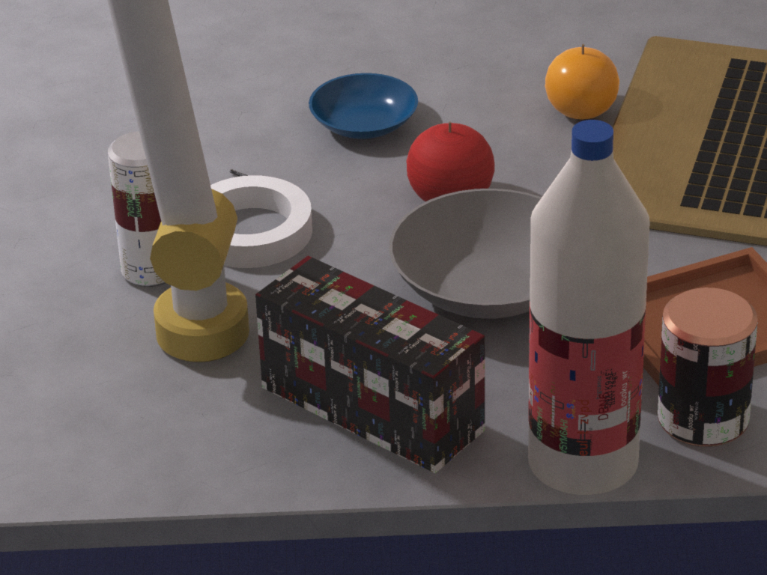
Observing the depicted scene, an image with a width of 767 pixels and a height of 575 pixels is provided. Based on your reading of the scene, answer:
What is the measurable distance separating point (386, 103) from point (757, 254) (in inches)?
16.76

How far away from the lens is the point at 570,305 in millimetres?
1798

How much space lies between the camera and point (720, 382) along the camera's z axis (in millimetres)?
1903

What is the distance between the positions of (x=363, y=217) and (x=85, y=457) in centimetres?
39.7

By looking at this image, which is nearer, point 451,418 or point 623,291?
point 623,291

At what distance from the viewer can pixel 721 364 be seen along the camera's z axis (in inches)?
74.53

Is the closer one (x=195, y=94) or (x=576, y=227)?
(x=576, y=227)

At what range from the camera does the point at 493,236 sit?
216.5 centimetres

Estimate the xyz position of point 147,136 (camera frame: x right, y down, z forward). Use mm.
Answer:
(-189, -121, 1941)

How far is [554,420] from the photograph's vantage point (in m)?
1.870

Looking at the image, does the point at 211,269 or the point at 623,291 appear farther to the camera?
the point at 211,269

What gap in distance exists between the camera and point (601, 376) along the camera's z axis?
6.022ft

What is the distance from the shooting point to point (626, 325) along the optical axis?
181.6 centimetres

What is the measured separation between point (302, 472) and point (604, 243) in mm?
335

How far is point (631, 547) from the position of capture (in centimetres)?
301.2

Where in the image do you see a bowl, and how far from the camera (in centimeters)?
(363, 105), 236.4 centimeters

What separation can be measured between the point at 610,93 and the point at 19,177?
565mm

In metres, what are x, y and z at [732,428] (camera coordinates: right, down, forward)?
(0.278, 0.113, 1.938)
